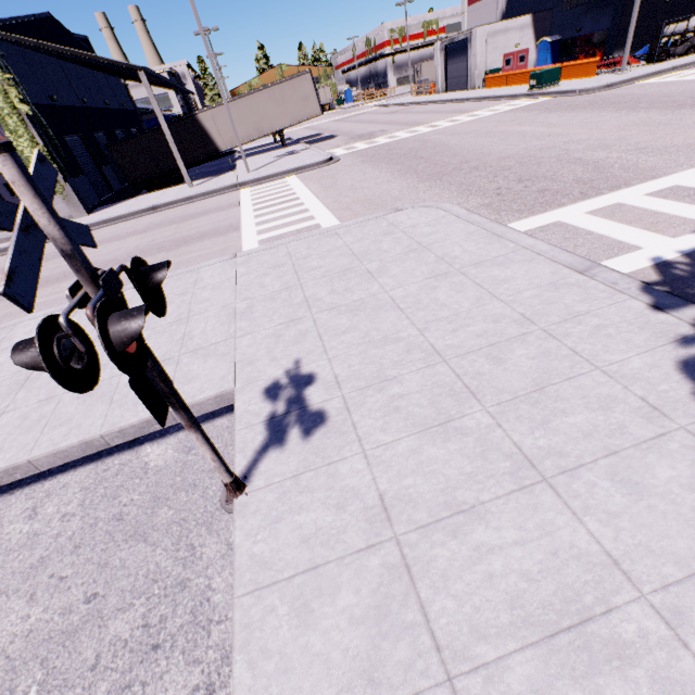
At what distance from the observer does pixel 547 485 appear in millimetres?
2678

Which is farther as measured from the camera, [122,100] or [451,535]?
[122,100]

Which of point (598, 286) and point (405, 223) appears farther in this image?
point (405, 223)

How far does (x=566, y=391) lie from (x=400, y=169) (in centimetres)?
1298

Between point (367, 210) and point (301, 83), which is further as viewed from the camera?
point (301, 83)

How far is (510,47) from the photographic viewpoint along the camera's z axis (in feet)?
113

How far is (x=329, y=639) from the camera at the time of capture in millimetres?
2193

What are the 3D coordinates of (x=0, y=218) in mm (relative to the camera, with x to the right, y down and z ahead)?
(-1539, -571, 1541)

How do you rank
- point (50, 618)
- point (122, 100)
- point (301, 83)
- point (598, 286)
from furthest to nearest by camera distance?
point (122, 100)
point (301, 83)
point (598, 286)
point (50, 618)

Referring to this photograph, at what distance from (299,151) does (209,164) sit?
60.2 feet

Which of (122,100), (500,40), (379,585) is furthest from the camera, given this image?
(500,40)

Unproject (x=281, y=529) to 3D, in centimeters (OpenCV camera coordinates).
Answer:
(-53, 148, 282)

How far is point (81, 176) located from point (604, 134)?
84.4 ft

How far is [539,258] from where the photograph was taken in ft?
18.0

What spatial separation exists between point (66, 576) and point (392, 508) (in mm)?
3148

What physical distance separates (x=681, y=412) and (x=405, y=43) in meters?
87.9

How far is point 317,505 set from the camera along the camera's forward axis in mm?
2926

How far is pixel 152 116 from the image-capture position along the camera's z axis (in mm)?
54844

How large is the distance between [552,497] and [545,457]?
14.0 inches

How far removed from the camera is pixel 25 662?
8.79ft

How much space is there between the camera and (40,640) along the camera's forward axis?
9.20ft

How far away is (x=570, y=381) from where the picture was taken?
344 centimetres

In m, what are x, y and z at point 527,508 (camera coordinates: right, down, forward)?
(1.33, 1.20, 2.58)
